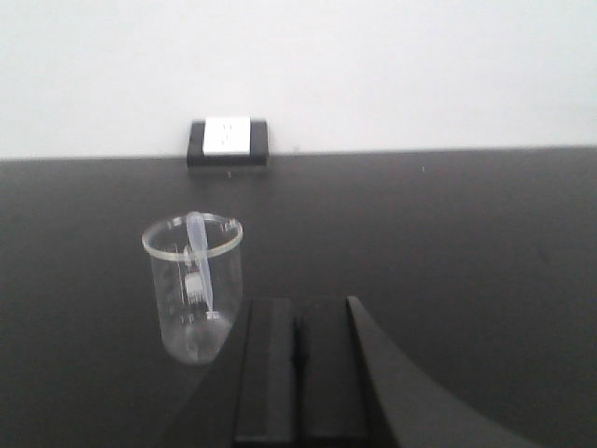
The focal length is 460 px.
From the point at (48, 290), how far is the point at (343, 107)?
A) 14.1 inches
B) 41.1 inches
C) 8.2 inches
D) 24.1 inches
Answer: D
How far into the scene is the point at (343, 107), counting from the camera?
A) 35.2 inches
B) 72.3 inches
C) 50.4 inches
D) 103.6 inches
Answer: A
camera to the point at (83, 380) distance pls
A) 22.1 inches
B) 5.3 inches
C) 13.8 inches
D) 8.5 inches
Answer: C
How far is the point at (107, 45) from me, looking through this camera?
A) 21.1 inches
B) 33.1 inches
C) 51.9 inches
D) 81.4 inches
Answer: B
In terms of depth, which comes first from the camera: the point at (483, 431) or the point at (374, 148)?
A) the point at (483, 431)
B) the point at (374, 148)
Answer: A
